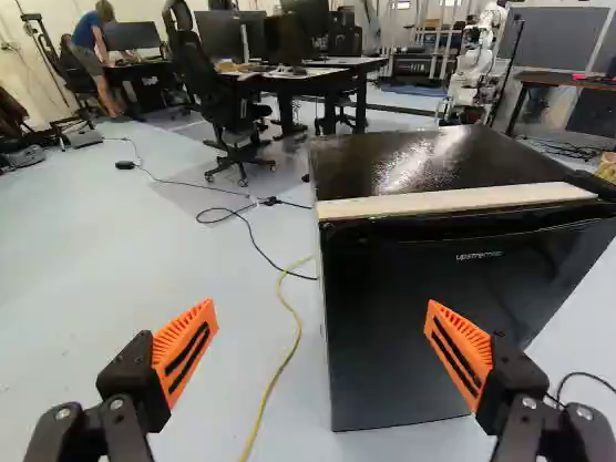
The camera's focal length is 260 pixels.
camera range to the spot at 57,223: 6.9 feet
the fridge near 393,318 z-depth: 1.5 feet
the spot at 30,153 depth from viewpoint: 11.4 feet
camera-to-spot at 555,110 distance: 8.7 feet
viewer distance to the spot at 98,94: 15.2 feet
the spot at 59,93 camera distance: 15.3 feet
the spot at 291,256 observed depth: 5.0 feet
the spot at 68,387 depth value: 3.3 feet
